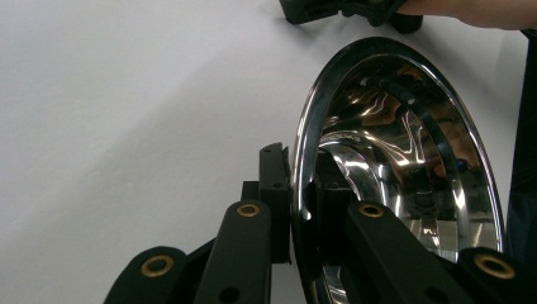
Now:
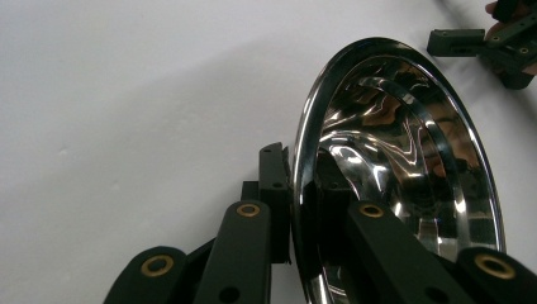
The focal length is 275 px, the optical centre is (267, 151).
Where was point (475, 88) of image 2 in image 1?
hidden
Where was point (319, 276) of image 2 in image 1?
moved
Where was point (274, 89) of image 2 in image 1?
[37, 151]
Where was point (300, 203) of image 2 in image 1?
moved
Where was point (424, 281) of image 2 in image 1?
on the gripper
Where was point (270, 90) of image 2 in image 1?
[30, 155]
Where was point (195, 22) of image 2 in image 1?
out of view
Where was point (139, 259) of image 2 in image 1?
on the gripper
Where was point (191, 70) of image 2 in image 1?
out of view
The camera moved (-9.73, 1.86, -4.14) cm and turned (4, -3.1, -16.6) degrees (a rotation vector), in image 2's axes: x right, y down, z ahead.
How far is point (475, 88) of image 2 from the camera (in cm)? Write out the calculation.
In image 1: hidden, so can't triangulate
Estimated depth ≈ 27.4 cm
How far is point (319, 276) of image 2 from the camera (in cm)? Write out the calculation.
In image 1: it moved, so can't triangulate
Estimated depth ≈ 7.6 cm
